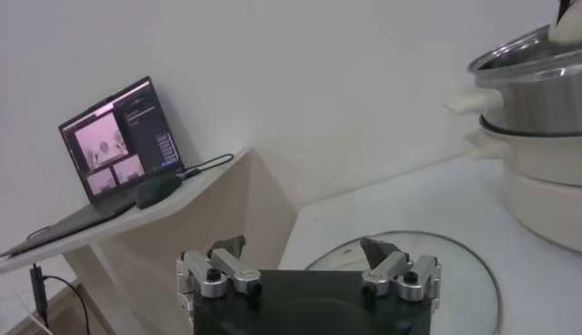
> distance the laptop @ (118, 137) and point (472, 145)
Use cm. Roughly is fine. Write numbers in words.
eighty-four centimetres
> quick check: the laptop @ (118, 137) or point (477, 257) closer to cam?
point (477, 257)
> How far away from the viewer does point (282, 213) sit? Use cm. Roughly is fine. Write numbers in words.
eighty-two centimetres
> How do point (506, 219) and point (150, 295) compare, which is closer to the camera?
point (506, 219)
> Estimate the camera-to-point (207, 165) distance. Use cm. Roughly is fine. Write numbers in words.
sixty-eight centimetres
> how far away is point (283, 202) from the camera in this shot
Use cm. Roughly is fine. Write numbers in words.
eighty centimetres
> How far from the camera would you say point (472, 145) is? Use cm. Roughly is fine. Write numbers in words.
thirty-nine centimetres
